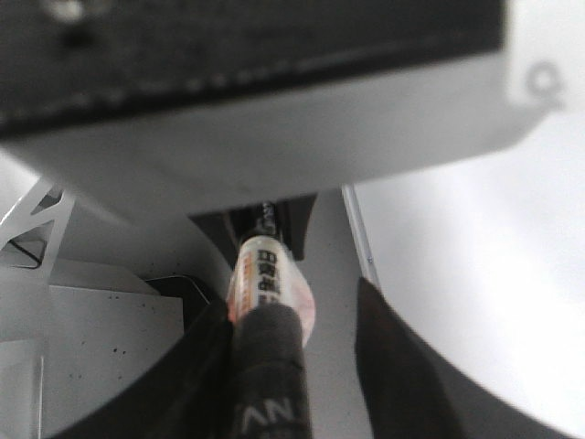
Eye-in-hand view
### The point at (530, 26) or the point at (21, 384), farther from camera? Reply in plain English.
Of the point at (530, 26) and the point at (21, 384), the camera is farther from the point at (21, 384).

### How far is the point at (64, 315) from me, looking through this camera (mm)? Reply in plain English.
The estimated depth of the point at (64, 315) from the camera is 586 mm.

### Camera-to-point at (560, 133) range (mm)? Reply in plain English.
From the viewpoint of this photo, the point at (560, 133) is 298 mm away.

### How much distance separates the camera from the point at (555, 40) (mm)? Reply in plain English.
The range from the camera to the point at (555, 40) is 305 mm.

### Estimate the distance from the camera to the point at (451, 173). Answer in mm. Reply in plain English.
The depth of the point at (451, 173) is 368 mm.

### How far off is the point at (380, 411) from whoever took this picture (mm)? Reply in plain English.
The photo places the point at (380, 411) at a depth of 93 mm.

